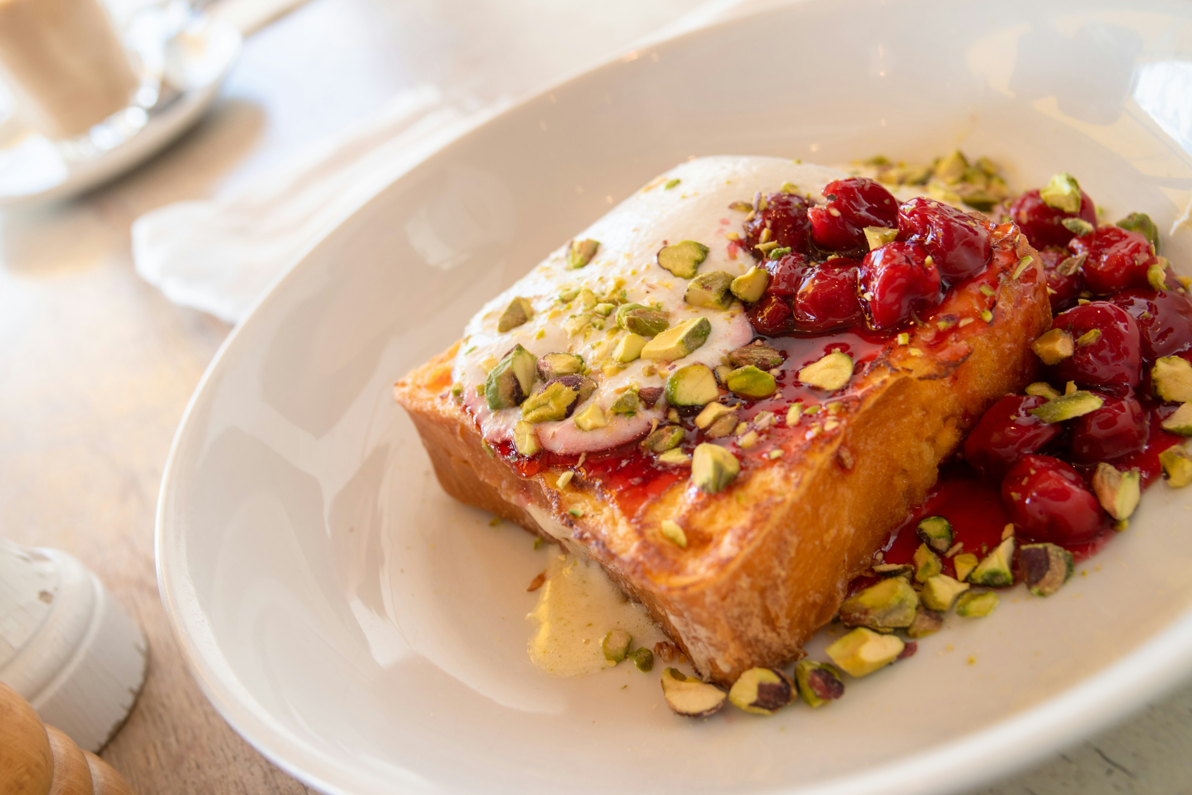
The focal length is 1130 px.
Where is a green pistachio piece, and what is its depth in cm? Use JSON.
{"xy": [864, 651], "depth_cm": 20.8}
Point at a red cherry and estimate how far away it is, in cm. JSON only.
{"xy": [1051, 502], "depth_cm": 21.3}
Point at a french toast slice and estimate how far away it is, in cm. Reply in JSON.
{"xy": [786, 471], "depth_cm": 22.1}
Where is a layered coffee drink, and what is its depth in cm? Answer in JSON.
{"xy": [41, 32], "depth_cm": 45.5}
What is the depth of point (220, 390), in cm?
27.6
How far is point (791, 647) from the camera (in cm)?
22.1
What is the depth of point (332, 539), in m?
0.265
